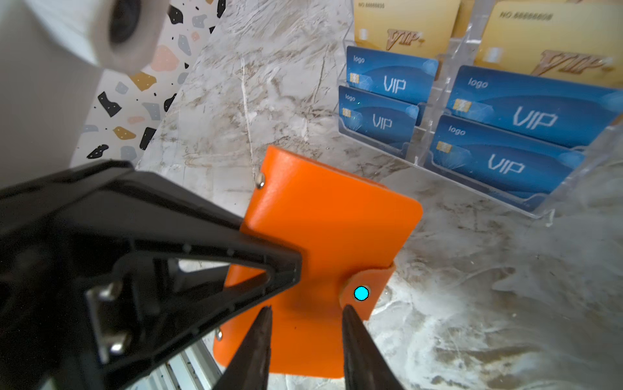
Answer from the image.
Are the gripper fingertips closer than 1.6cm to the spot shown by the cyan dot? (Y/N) N
